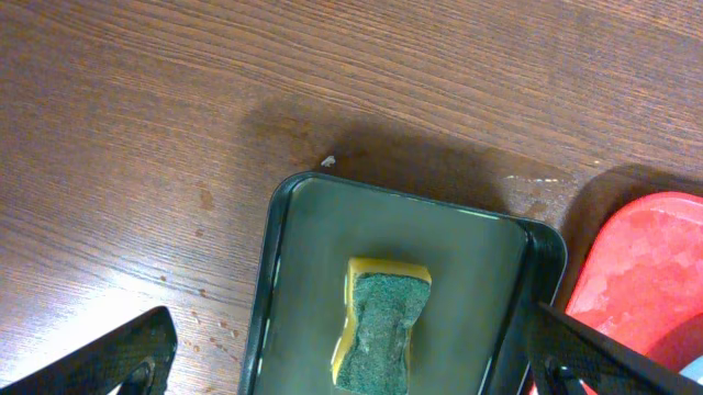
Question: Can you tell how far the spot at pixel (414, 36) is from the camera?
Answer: I'd say 238 mm.

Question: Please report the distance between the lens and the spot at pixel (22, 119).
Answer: About 245 mm.

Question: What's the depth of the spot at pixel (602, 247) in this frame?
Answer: Roughly 260 mm.

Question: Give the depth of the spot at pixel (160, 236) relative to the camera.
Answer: It's roughly 260 mm from the lens.

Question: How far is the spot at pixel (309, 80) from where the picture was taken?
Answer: The spot at pixel (309, 80) sits about 242 mm away.

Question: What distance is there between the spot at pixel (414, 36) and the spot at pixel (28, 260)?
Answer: Approximately 323 mm.

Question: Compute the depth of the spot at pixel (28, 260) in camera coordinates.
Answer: Depth: 263 mm.

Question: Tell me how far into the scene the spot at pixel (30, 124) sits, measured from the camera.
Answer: 245 mm, roughly.

